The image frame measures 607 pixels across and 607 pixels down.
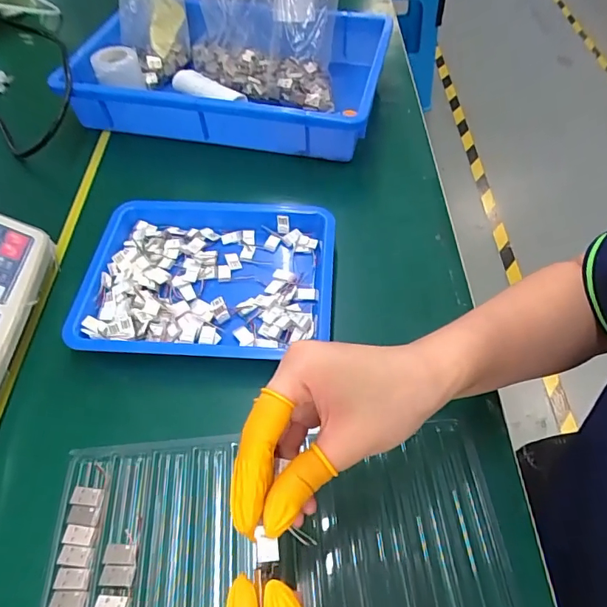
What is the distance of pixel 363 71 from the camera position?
0.65m

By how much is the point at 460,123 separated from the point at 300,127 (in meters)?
1.61

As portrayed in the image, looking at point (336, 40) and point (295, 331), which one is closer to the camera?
point (295, 331)

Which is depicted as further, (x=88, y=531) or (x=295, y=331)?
(x=295, y=331)

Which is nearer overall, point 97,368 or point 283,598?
point 283,598

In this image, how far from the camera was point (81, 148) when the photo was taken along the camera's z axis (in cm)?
61.7

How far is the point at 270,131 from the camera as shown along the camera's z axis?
1.702 feet

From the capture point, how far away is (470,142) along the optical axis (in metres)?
1.91

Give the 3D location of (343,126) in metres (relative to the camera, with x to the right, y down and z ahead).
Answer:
(0.041, -0.183, 0.490)

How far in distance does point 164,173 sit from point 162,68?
0.537 ft

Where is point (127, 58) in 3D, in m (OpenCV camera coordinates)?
(-0.206, -0.286, 0.560)

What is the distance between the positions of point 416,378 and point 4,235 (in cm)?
37.7

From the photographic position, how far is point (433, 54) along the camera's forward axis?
2.02 metres

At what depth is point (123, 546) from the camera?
0.987 ft

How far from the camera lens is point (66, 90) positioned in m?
0.54

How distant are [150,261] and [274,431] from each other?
27.9 cm

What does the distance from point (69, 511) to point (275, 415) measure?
0.642 feet

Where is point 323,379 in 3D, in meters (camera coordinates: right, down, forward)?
(0.009, 0.036, 0.221)

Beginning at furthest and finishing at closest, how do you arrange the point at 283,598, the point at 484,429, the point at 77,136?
the point at 77,136 > the point at 484,429 > the point at 283,598

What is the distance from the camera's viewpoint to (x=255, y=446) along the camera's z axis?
0.21 m

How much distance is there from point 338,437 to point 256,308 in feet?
0.67

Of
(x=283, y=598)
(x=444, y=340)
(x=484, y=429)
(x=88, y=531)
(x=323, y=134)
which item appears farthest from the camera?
(x=323, y=134)

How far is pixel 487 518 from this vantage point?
1.035 ft
